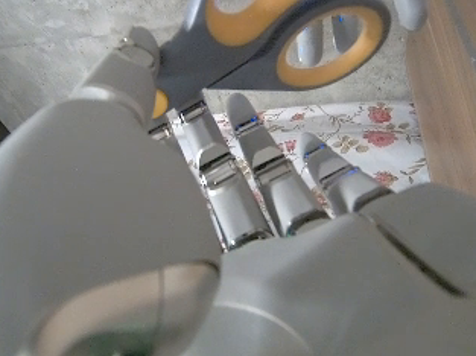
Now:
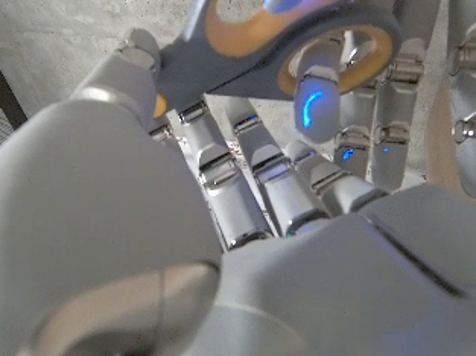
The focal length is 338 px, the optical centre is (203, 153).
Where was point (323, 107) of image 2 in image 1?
moved
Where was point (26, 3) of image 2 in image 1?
out of view
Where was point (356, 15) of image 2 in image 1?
moved
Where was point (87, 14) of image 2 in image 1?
[56, 17]
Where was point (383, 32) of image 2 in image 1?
moved
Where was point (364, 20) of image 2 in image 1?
moved
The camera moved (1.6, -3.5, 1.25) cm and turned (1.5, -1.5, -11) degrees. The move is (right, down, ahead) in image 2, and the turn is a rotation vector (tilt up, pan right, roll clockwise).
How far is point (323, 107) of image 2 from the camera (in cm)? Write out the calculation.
Match in image 1: it moved, so can't triangulate
Estimated depth ≈ 14.0 cm
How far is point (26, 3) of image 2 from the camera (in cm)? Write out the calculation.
Match in image 1: out of view, so can't triangulate
Estimated depth ≈ 112.5 cm
